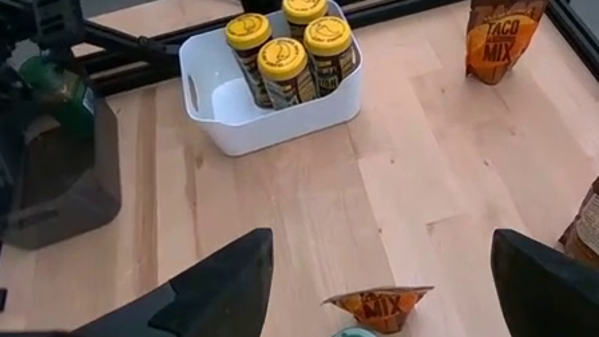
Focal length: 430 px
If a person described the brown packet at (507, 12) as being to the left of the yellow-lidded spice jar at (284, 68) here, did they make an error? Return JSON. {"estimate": "yes"}
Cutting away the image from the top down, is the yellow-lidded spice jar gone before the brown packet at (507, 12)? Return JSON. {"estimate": "no"}
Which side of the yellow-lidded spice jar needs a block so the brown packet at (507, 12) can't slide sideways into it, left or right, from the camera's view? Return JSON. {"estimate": "right"}
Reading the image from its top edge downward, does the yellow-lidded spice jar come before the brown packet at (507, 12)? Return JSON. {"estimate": "no"}
